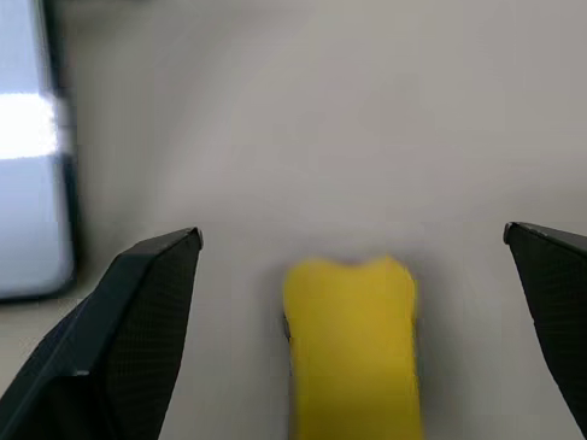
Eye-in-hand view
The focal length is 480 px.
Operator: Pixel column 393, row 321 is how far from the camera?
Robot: 12.9 centimeters from the camera.
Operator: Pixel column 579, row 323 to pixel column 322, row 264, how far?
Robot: Best guess: 7.0 centimeters.
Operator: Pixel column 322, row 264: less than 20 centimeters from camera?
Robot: yes
